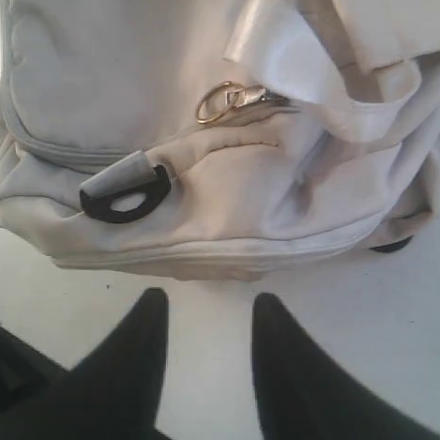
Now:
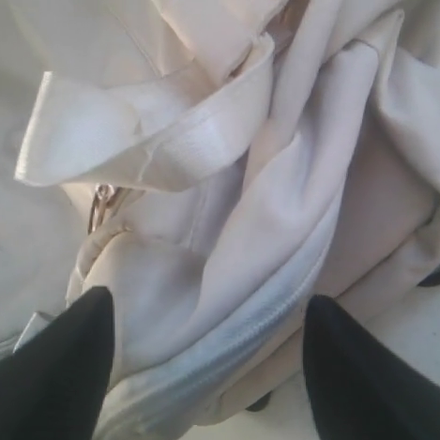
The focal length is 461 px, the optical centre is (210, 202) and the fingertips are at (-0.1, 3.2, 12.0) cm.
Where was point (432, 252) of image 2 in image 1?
[397, 234]
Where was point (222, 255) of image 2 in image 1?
[332, 191]
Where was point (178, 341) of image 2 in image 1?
[296, 231]
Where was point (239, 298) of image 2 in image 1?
[342, 223]
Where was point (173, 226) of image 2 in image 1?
[298, 155]
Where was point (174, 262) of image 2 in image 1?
[293, 180]
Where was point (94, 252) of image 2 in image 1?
[231, 143]
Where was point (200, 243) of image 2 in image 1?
[302, 173]
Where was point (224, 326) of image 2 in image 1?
[328, 234]
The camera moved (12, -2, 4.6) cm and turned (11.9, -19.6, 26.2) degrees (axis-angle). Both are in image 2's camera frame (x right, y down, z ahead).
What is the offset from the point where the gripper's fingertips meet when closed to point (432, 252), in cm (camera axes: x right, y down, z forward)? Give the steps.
Match in image 1: (397, 234)
Lens distortion: small
Without the rotation = (397, 234) rotated by (-11.9, 19.6, -26.2) degrees = (639, 197)
Disparity in x = 639 - 432 = 207 px
Pixels from centre = 639 - 210 = 429 px
Depth = (focal length * move right - pixels from centre * move ahead) / disparity = (461 * 12 - 429 * 4.6) / 207 = (5532 - 1973.4) / 207 = 3558.6 / 207 = 17.2 cm
Right of the camera = (x - centre x) * depth / focal length = (432 - 210) * 17.2 / 461 = 8.3 cm
Down from the camera = (y - centre y) * depth / focal length = (252 - 202) * 17.2 / 461 = 1.9 cm
From the fingertips = (right, down, depth) - fingertips = (8.3, 1.9, 17.2) - (-0.1, 3.2, 12.0) = (8.4, -1.3, 5.2) cm
Is that point where the fingertips would close? no
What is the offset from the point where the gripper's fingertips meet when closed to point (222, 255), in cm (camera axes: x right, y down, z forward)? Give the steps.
Match in image 1: (332, 191)
Lens distortion: small
Without the rotation = (332, 191) rotated by (-11.9, 19.6, -26.2) degrees = (523, 189)
Disparity in x = 523 - 222 = 301 px
Pixels from centre = 523 - 210 = 313 px
Depth = (focal length * move right - pixels from centre * move ahead) / disparity = (461 * 12 - 313 * 4.6) / 301 = (5532 - 1439.8) / 301 = 4092.2 / 301 = 13.6 cm
Right of the camera = (x - centre x) * depth / focal length = (222 - 210) * 13.6 / 461 = 0.4 cm
Down from the camera = (y - centre y) * depth / focal length = (255 - 202) * 13.6 / 461 = 1.6 cm
From the fingertips = (right, down, depth) - fingertips = (0.4, 1.6, 13.6) - (-0.1, 3.2, 12.0) = (0.5, -1.6, 1.6) cm
Is that point where the fingertips would close? no
